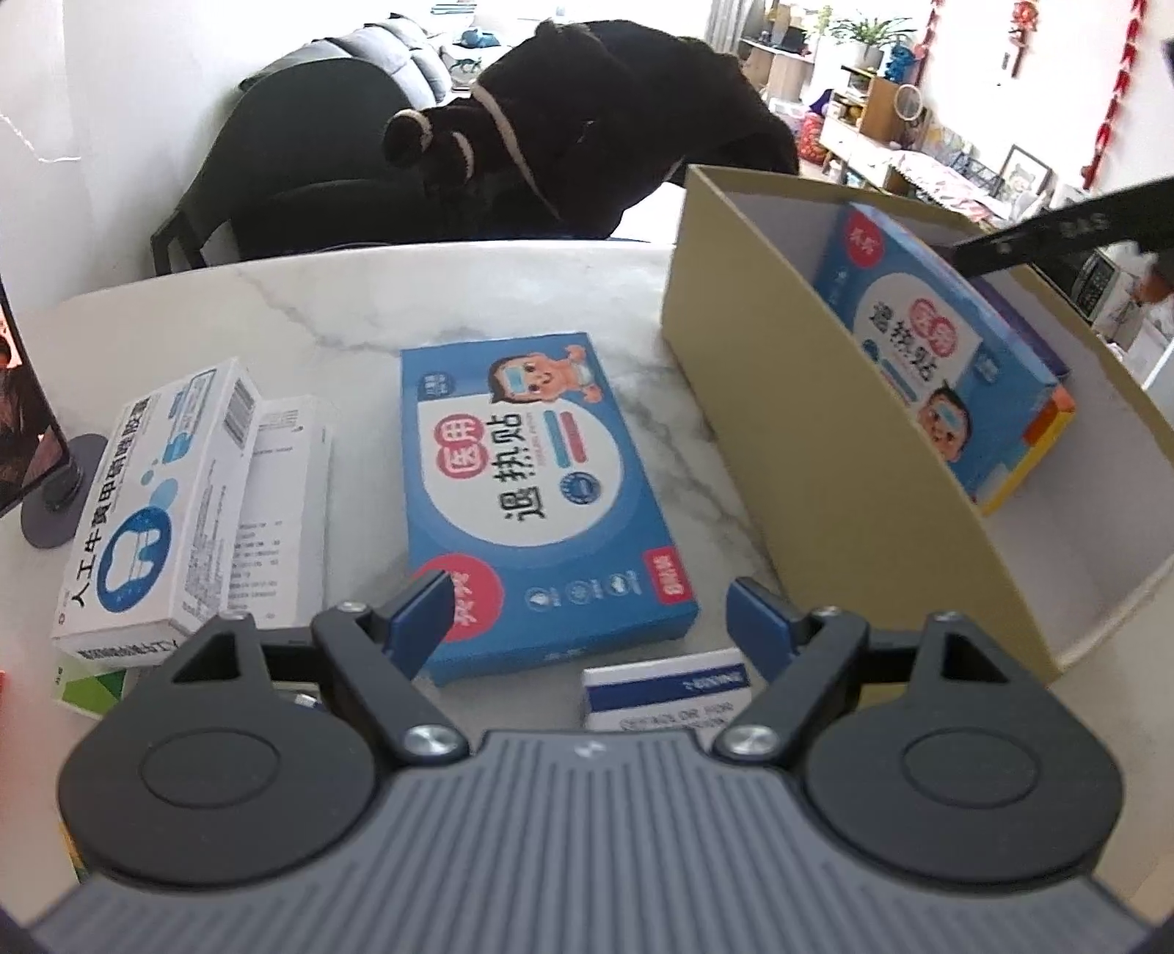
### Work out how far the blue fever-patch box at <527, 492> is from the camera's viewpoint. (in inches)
9.0

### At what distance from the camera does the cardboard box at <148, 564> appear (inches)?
5.4

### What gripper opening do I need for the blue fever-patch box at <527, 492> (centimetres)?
10.4

